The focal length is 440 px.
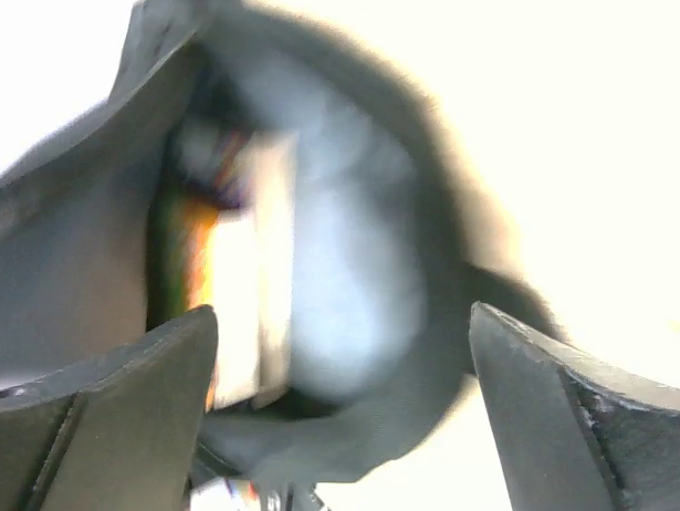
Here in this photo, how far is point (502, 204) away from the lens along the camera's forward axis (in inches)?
7.20

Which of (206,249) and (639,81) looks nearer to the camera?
(639,81)

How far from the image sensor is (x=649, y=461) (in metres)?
0.059

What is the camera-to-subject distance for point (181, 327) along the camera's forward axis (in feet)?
0.391

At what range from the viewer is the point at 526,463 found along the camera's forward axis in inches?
3.98

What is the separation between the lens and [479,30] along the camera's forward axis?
17.5 centimetres

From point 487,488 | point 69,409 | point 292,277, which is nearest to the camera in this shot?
point 69,409

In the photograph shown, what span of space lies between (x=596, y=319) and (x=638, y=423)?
11.6 cm

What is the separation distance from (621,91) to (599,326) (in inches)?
3.33

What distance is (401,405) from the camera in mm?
203

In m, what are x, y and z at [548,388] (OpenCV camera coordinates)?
(0.044, 0.028, 0.090)

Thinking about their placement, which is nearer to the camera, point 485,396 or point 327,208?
point 485,396

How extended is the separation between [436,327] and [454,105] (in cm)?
9.8

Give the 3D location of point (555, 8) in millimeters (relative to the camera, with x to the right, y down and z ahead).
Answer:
(76, -88, 152)

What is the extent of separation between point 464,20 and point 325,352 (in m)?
0.195

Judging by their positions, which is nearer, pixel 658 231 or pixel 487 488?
pixel 658 231

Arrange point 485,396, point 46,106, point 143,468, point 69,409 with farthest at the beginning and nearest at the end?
point 46,106, point 485,396, point 143,468, point 69,409

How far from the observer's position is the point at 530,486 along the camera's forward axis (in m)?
0.099

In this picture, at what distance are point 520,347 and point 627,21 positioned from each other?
11.3 cm

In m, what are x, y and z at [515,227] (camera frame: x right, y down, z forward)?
(0.073, -0.012, 0.180)

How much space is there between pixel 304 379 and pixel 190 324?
0.191m

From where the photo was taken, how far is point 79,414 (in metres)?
0.073

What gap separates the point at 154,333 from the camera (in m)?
0.114
